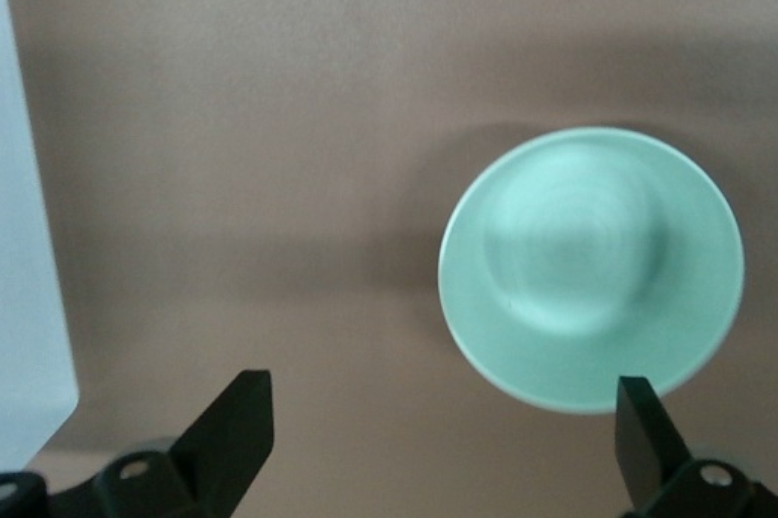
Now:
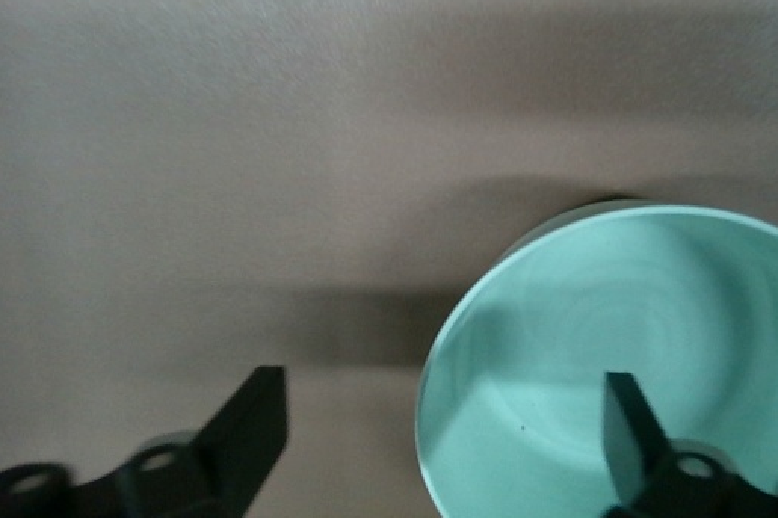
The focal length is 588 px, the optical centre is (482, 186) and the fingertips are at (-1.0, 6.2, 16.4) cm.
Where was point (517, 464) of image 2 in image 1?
[509, 326]
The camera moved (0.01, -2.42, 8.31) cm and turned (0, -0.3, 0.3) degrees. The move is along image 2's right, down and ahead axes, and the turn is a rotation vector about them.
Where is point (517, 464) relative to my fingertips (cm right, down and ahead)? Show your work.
Same point in image 1: (509, 326)
Lens distortion: small
With the camera's turn undone = (509, 326) rotated by (0, 0.3, -0.3) degrees = (513, 326)
Disparity in y = 326 - 464 = -138 px
Pixels from centre = 326 - 186 = 140 px
Depth = (focal length * move down - pixels from centre * move ahead) / disparity = (588 * (-2.42) - 140 * 8.31) / (-138) = (-1422.96 - 1163.4) / (-138) = -2586.36 / (-138) = 18.7 cm
Right of the camera = (x - centre x) * depth / focal length = (517 - 482) * 18.7 / 588 = 1.1 cm
Down from the camera = (y - centre y) * depth / focal length = (464 - 186) * 18.7 / 588 = 8.8 cm
Offset = (right, down, depth) - fingertips = (1.1, 8.8, 18.7) - (-1.0, 6.2, 16.4) = (2.1, 2.6, 2.3) cm
Between the fingers? no
